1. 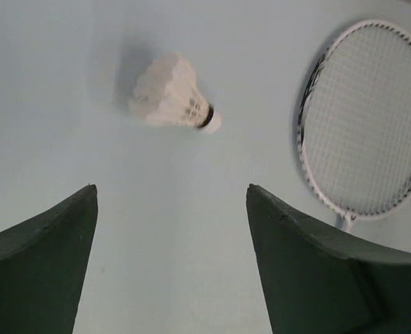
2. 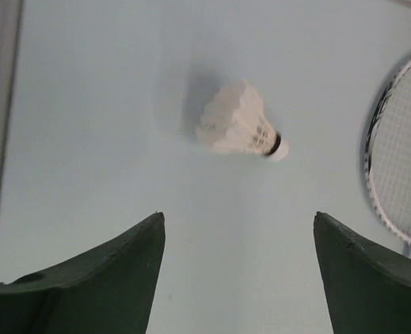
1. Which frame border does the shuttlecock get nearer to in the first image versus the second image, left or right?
left
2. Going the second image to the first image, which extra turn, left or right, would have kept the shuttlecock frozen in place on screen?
left
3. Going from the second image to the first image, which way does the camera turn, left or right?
right
